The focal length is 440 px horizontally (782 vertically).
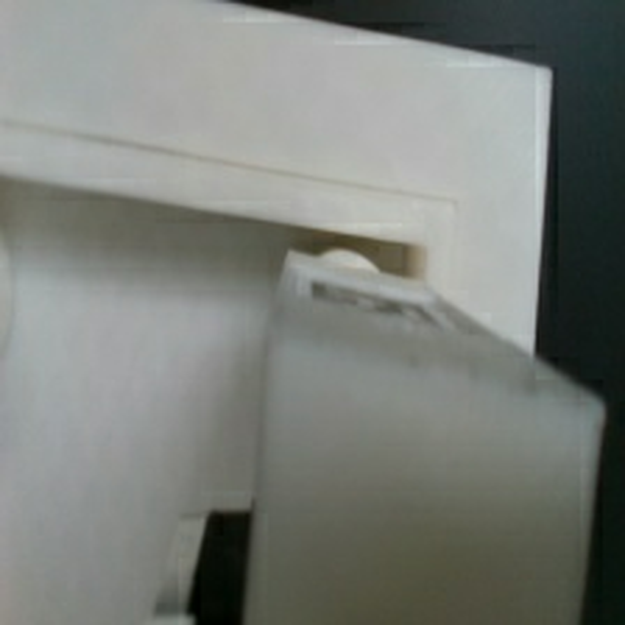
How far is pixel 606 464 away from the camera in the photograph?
5.32 inches

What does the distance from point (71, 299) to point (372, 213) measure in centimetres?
9.2

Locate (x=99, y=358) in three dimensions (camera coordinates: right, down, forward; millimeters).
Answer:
(-66, 9, 134)

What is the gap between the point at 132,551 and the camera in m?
0.136

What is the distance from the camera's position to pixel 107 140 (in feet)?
0.345

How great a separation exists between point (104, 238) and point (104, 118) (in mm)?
33

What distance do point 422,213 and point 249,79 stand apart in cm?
4.5

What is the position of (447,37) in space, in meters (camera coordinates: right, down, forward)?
(0.039, -0.045, 0.131)

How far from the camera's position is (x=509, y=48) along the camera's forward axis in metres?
0.130

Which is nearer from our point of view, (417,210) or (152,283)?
(417,210)

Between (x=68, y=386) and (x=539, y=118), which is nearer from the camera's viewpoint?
(x=539, y=118)

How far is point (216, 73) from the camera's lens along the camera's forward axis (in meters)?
0.104

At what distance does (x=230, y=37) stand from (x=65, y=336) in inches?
2.96

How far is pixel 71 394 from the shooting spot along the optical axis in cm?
13.5

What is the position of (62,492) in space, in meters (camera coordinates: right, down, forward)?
(-0.078, 0.032, 0.136)

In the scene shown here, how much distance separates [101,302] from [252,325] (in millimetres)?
45

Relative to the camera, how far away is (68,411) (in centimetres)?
13.5

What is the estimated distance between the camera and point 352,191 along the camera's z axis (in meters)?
0.105

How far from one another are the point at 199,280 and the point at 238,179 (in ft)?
0.112

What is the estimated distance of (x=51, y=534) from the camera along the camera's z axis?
0.448 ft

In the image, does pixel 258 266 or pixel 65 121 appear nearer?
pixel 65 121
